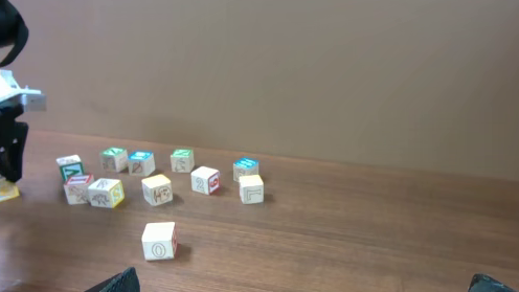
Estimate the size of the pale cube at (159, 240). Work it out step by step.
Actual size: about 3.8 cm
Edge pixels: (158, 223), (161, 259)
Apparent size = sqrt((161 - 158)^2 + (259 - 223)^2) = 36 px
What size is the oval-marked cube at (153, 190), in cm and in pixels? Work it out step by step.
Actual size: about 3.6 cm
Edge pixels: (143, 194), (170, 186)
Apparent size = sqrt((170 - 143)^2 + (194 - 186)^2) = 28 px
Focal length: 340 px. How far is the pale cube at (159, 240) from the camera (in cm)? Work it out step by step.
Depth = focal length * actual size / apparent size = 340 * 3.8 / 36 = 35.9 cm
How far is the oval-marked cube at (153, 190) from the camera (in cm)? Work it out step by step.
Depth = focal length * actual size / apparent size = 340 * 3.6 / 28 = 43.7 cm
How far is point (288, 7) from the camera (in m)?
0.54
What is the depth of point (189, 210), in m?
0.46
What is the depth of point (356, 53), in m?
0.56
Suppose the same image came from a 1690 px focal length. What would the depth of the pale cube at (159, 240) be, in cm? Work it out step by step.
Depth = focal length * actual size / apparent size = 1690 * 3.8 / 36 = 178.4 cm
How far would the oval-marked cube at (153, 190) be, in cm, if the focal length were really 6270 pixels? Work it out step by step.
Depth = focal length * actual size / apparent size = 6270 * 3.6 / 28 = 806.1 cm
